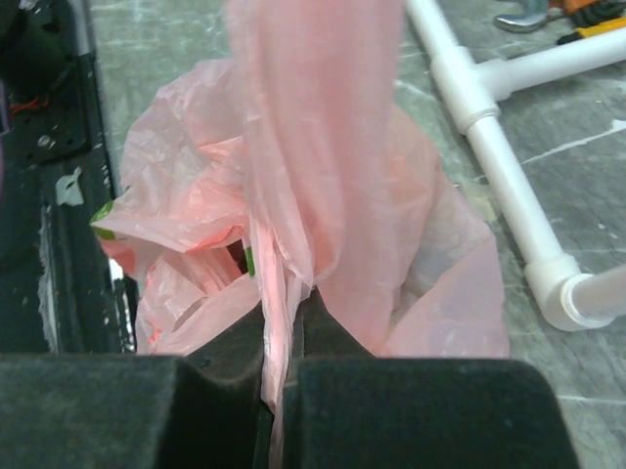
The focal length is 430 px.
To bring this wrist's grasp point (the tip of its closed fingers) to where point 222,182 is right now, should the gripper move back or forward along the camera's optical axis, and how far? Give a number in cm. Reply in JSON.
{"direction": "forward", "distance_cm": 5.9}

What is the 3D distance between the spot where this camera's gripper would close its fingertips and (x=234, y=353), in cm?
7.0

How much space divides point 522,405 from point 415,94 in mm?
376

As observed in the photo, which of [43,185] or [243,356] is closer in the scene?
[243,356]

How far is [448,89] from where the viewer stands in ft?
1.129

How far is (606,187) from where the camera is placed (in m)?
0.328

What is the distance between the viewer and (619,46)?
1.107ft

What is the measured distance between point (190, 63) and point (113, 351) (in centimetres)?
27.6

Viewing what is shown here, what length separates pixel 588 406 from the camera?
11.21 inches

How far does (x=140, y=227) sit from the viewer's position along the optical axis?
20.1 centimetres

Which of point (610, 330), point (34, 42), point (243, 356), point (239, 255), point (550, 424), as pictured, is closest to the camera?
point (550, 424)

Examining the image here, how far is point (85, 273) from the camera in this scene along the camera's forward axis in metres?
0.358

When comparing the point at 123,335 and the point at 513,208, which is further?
the point at 123,335

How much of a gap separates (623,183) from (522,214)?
96mm

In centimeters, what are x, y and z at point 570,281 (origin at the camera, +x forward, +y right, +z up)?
(26.5, 16.2, -3.0)

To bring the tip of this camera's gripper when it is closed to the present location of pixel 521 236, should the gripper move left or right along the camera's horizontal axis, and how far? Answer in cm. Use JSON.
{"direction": "right", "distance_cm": 15.7}

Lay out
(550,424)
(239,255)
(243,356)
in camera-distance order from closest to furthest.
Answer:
1. (550,424)
2. (243,356)
3. (239,255)

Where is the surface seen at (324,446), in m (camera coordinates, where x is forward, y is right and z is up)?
(0.029, 0.001, -0.015)

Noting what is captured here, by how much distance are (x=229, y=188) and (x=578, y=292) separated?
0.213m

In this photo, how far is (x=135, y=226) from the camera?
0.670 ft

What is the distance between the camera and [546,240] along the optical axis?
0.965 ft

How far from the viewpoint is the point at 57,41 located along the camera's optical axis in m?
0.408

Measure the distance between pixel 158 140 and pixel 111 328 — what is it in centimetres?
18.3

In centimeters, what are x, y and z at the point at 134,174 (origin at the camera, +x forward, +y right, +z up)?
(23.0, -9.7, 3.3)

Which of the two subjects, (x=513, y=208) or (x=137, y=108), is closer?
(x=513, y=208)

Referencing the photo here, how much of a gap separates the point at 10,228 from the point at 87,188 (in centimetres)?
7.7

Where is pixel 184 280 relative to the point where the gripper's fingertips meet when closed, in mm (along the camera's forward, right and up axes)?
(64, -59, -5)
